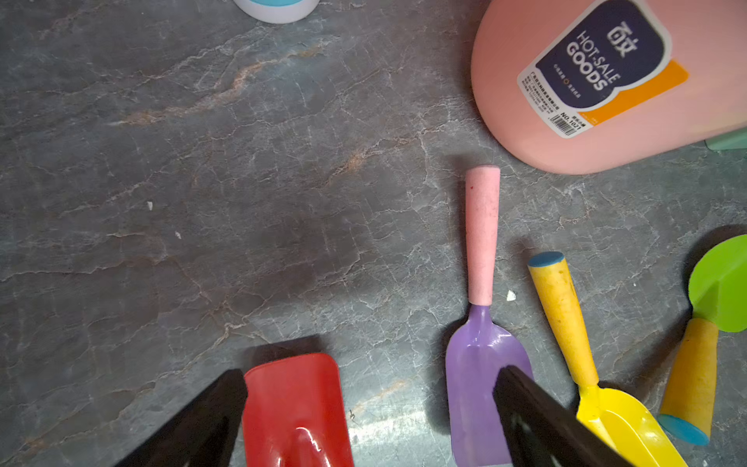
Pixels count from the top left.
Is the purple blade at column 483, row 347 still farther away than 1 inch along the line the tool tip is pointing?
Yes
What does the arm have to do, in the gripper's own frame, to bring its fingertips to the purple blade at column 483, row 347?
Right 3.5 inches; down 3.2 inches; forward 3.3 inches
